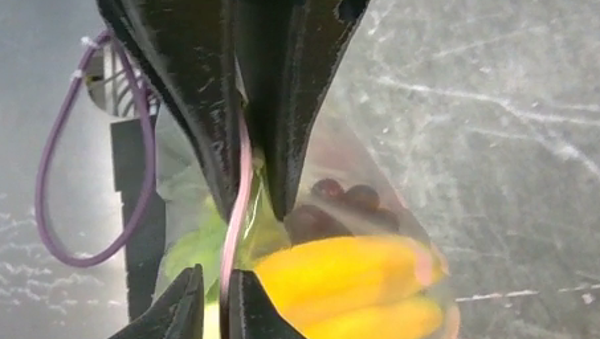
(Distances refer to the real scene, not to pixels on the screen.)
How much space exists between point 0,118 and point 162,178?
6.95 inches

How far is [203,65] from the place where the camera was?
0.390ft

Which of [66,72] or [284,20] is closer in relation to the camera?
[284,20]

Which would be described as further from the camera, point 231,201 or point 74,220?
point 74,220

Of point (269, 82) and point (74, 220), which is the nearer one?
point (269, 82)

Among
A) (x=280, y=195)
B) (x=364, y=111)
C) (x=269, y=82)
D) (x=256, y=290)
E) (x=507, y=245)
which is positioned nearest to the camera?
(x=256, y=290)

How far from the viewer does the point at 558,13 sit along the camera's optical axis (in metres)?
0.53

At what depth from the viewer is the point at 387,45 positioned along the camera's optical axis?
1.750ft

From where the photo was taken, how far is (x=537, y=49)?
52.6cm

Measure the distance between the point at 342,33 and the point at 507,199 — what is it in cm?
40.1

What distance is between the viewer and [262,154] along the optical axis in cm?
16.7

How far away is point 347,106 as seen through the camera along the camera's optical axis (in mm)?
521

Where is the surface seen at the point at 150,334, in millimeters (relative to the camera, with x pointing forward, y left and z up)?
(93, 25, -28)

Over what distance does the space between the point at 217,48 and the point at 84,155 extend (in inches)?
17.30

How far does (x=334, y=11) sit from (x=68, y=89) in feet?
1.54

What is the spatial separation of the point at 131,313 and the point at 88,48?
0.25 meters

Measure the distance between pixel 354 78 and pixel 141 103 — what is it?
194 mm

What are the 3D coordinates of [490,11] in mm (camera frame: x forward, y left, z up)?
(537, -167, 139)

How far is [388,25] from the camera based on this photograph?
538 mm

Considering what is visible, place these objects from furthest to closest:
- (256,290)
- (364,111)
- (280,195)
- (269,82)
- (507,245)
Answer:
(364,111) → (507,245) → (280,195) → (269,82) → (256,290)

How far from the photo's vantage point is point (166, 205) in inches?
19.61

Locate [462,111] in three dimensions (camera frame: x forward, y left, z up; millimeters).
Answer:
(514, -138, 49)

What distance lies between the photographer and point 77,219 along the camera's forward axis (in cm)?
50.0
